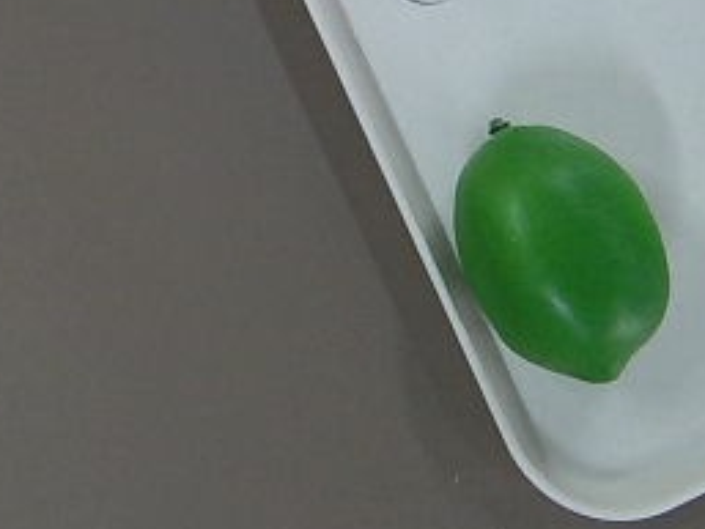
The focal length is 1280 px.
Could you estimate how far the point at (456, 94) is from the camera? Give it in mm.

385

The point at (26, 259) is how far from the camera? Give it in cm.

37

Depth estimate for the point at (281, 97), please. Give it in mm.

379

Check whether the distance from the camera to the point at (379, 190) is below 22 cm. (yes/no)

no

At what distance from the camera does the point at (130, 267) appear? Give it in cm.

37

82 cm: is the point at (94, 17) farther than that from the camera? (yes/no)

no

